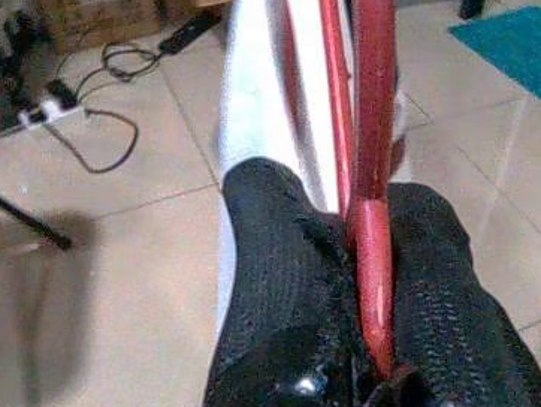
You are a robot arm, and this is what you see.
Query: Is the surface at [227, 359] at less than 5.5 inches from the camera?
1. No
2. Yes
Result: 2.
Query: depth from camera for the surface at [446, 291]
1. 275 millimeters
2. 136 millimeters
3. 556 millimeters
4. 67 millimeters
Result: 4.
